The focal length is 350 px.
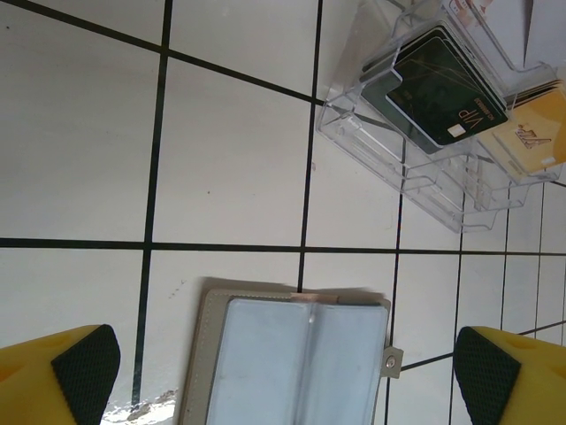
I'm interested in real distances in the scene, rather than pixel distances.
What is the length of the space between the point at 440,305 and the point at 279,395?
191 mm

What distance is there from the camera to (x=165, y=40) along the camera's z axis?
179mm

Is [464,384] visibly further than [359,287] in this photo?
No

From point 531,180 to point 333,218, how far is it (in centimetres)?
19.1

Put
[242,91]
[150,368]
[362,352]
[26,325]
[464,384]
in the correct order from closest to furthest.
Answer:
1. [464,384]
2. [26,325]
3. [150,368]
4. [242,91]
5. [362,352]

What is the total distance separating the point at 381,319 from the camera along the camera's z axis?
26.0cm

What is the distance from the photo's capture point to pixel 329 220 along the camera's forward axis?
0.245m

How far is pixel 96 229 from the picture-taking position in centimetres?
16.3

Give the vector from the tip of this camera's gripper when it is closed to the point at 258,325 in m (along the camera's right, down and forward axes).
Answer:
(-0.015, 0.030, 0.111)

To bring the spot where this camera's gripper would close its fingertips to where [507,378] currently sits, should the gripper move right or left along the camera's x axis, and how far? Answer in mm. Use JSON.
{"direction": "right", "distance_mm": 46}

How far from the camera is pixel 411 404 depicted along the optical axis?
30.5 centimetres

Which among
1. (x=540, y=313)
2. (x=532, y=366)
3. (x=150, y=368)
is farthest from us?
(x=540, y=313)

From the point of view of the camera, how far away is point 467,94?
216 millimetres

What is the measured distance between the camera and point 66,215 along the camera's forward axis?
0.156 meters

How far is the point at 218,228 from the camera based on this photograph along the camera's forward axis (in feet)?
0.650

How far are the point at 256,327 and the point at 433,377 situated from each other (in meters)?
0.215

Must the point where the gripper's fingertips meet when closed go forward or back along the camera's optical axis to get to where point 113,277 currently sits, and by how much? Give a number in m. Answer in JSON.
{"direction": "forward", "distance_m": 0.074}

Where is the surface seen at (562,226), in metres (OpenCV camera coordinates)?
(0.406, 0.017, 0.501)

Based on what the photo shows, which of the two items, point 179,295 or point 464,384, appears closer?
point 464,384

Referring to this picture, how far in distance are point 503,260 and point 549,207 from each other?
0.149 m

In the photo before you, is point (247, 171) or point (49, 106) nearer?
point (49, 106)

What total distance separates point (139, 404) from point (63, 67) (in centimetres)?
16.4

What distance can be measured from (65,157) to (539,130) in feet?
1.000

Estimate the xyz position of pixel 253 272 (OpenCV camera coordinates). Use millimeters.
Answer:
(-17, 35, 211)

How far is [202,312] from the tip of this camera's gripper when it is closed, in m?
0.109

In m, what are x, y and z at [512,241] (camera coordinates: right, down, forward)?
(0.274, 0.032, 0.411)

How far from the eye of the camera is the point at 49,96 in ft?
0.496
